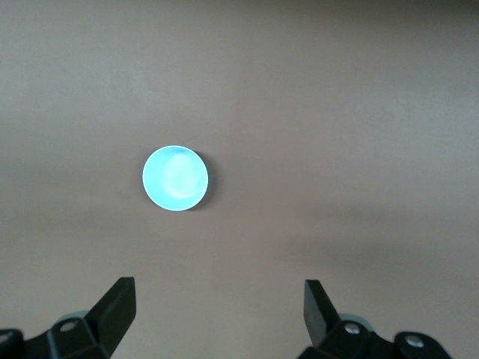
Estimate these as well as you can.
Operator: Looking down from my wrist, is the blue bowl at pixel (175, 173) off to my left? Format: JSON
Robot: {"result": true}
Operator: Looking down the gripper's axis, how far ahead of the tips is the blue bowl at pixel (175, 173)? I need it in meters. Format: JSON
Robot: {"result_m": 0.40}
